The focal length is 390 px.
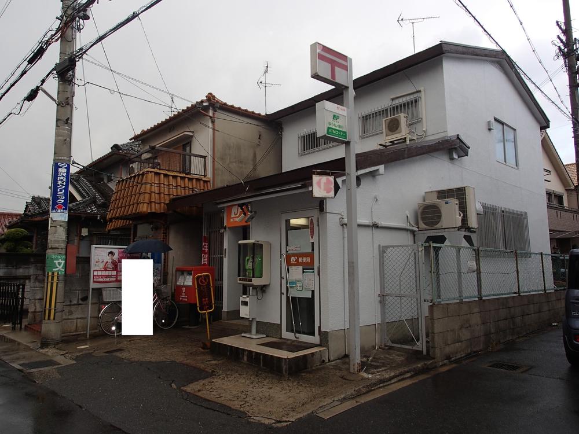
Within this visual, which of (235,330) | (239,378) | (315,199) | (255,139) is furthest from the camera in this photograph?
(255,139)

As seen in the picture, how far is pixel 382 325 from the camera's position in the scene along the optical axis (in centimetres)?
753

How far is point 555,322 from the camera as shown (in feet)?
37.5

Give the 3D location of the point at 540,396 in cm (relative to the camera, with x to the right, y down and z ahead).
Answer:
(343, 246, 537)

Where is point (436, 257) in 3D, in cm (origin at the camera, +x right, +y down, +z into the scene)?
(316, 88, 844)

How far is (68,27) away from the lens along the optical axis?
355 inches

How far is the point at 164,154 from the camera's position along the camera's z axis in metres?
14.9

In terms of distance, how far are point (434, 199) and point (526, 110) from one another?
8866 mm

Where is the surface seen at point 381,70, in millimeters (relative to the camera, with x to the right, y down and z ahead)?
(2708, -4304, 11531)

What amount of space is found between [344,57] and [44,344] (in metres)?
8.21

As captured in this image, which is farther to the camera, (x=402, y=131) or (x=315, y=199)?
(x=402, y=131)

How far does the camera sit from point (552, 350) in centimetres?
809

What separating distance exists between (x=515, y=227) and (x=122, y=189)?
12449 millimetres

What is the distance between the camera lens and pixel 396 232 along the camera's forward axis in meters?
8.31

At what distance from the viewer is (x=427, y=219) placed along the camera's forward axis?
28.3ft

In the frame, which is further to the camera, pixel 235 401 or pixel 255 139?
pixel 255 139

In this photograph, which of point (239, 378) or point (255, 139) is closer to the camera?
point (239, 378)

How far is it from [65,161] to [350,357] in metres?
7.30

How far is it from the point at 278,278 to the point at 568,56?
14670 millimetres

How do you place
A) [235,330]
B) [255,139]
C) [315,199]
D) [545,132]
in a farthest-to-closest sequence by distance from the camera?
[545,132] → [255,139] → [235,330] → [315,199]

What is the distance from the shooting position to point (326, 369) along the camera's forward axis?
6203 mm

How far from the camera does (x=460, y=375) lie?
6375 mm

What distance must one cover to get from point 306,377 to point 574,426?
3281 millimetres
